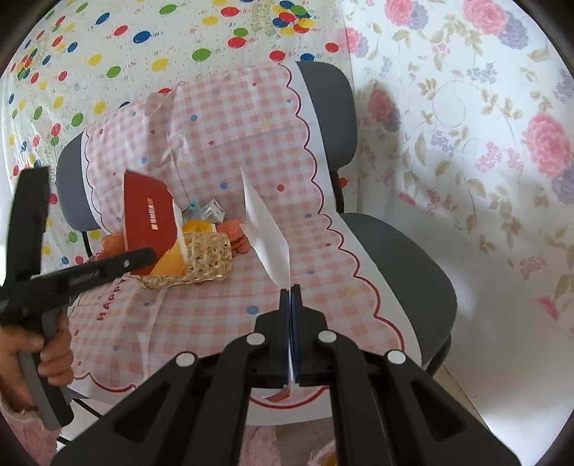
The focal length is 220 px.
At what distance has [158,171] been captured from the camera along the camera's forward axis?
38.6cm

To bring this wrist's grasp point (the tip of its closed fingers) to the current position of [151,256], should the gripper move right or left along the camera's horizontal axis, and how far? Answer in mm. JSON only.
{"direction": "left", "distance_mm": 137}

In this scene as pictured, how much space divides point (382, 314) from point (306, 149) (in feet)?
1.121

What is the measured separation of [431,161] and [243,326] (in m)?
0.540

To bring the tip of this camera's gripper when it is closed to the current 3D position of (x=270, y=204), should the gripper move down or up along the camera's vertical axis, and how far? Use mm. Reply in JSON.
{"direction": "up", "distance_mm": 115}

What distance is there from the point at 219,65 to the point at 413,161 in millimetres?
601

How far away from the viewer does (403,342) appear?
0.617 ft

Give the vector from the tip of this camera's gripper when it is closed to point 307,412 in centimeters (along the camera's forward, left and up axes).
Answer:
(3.2, -1.9, -12.3)

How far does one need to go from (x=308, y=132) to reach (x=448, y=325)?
412mm

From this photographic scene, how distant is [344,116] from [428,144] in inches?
9.00

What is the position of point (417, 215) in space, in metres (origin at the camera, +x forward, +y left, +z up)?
(0.543, -0.370, 0.074)

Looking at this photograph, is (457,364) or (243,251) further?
(457,364)

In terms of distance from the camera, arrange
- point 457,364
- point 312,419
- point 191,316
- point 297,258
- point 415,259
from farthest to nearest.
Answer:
point 457,364, point 297,258, point 415,259, point 191,316, point 312,419

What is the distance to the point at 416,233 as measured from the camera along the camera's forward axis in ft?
1.863

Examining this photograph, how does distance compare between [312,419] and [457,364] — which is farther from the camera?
[457,364]

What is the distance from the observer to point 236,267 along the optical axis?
1.111 ft

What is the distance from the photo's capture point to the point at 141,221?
0.668 feet

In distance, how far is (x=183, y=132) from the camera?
374 millimetres

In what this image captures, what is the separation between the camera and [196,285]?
302 millimetres

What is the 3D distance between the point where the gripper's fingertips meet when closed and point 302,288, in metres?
0.159

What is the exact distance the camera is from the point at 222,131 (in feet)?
1.276

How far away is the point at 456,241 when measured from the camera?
1.386ft

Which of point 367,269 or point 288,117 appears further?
point 288,117

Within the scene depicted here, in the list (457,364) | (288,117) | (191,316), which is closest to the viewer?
(191,316)

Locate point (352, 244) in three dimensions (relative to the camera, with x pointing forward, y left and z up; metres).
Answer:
(0.346, -0.107, -0.005)

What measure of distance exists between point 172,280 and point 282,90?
0.408m

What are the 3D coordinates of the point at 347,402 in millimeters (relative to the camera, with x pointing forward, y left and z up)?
(46, -16, -43)
